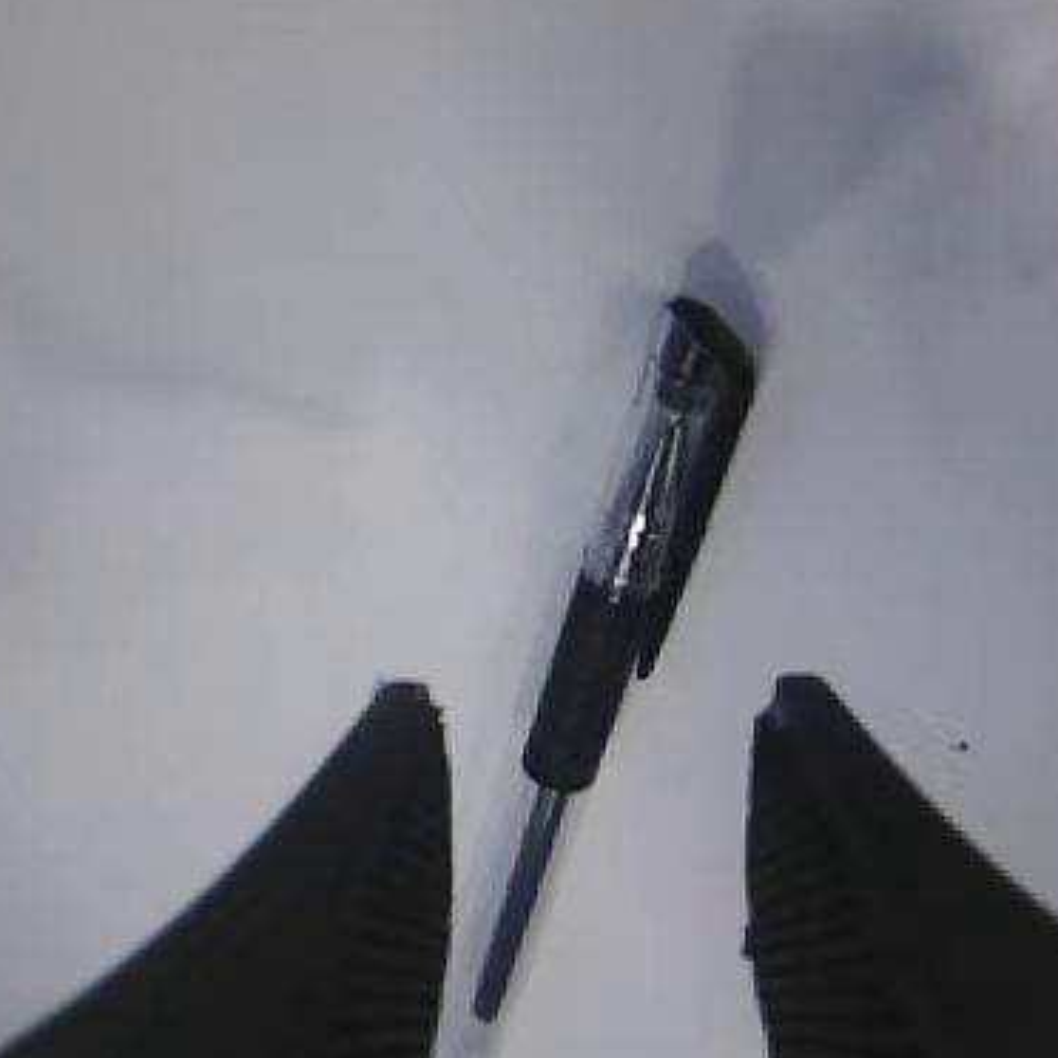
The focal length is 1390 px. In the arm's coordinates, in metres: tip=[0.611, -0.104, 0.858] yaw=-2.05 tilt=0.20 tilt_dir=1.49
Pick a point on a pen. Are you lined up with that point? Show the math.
Pen: pixel (698, 382)
Where the gripper would land: (662, 441)
Offset right in the image ≈ 0.004 m
Offset up in the image ≈ 0.008 m
Image right, in the arm's axes = (cos(yaw), sin(yaw)) = (cos(-2.05), sin(-2.05)) = (-0.461, -0.887)
Image up, in the arm's axes = (-sin(yaw), cos(yaw)) = (0.887, -0.461)
Move = offset right × image right + offset up × image up = 0.004 × (-0.461, -0.887) + 0.008 × (0.887, -0.461) = (0.005, -0.007) m
Target = tip + move = (0.611, -0.104) + (0.005, -0.007) = (0.616, -0.111) m
Distance to move = √(0.005² + (-0.007)²) = 0.009 m
Lined up (within 0.02 m)? 0.009 < 0.02, so yes
